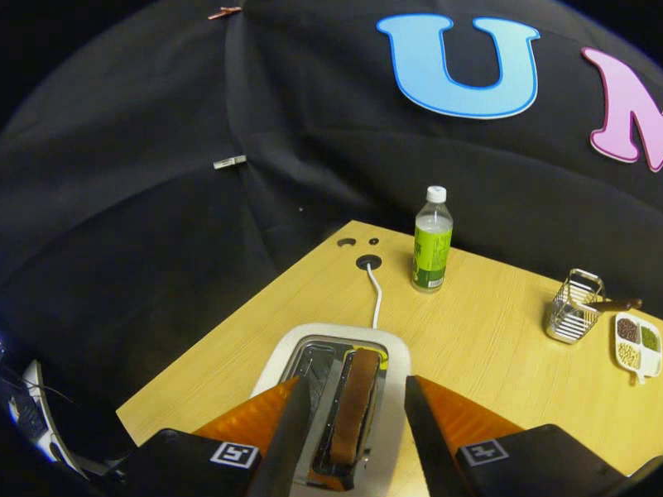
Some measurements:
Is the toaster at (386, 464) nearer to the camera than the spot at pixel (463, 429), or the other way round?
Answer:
The spot at pixel (463, 429) is closest.
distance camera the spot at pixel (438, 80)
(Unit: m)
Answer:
That's 0.428 m.
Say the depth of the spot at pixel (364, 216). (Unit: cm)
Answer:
The depth is 77.8 cm.
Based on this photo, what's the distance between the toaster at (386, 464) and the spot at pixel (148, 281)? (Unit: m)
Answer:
approx 0.816 m
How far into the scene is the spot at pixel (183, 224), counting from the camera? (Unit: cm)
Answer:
About 74.5 cm.
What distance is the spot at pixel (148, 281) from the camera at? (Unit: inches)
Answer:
It's about 26.8 in away.
